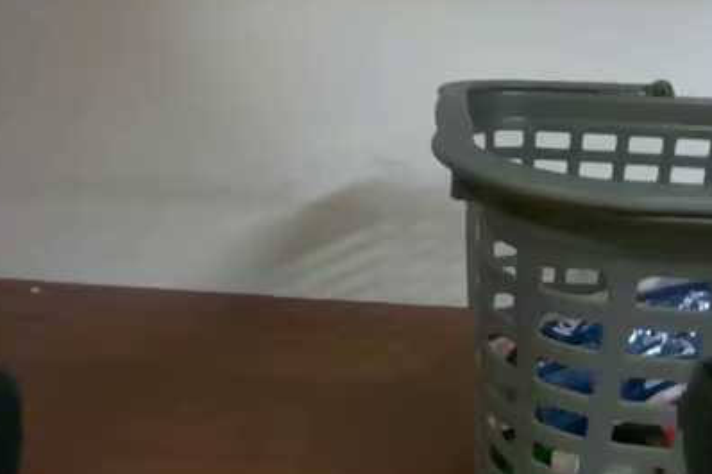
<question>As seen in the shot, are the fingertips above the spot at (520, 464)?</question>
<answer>yes</answer>
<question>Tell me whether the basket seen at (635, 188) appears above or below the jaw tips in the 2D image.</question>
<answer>above</answer>
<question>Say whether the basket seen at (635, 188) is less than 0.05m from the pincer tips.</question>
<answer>no</answer>
